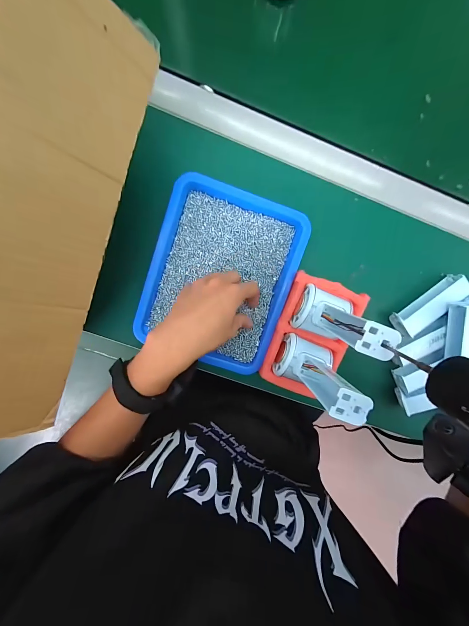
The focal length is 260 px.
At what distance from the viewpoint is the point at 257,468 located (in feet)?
1.07

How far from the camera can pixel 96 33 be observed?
19.0cm

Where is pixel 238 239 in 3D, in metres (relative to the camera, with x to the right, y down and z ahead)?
(0.005, -0.096, 0.338)

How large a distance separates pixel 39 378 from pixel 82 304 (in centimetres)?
7.6

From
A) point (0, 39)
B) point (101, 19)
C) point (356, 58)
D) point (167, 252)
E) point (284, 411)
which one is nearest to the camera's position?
point (0, 39)

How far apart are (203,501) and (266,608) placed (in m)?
0.09

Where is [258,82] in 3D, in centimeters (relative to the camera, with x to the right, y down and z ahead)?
(7.2, -70.7, 79.9)

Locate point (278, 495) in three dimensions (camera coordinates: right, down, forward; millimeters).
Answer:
(49, 205, 293)

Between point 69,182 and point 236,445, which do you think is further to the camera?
point 236,445

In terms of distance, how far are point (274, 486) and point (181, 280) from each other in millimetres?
272

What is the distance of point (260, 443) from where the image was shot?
40.9 centimetres

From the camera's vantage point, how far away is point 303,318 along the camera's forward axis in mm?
298

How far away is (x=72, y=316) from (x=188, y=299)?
0.11 meters

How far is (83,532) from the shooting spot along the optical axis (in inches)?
7.46

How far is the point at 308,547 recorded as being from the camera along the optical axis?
0.790 ft

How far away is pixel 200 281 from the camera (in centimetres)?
28.7

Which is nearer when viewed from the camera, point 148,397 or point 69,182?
point 69,182

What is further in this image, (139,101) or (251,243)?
(251,243)

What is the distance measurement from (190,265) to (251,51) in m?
0.80

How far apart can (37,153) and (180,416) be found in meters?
0.29

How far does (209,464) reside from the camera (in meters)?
0.30

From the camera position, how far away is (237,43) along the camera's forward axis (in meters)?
0.73

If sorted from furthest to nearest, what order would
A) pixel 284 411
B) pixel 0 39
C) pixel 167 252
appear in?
pixel 284 411 > pixel 167 252 > pixel 0 39
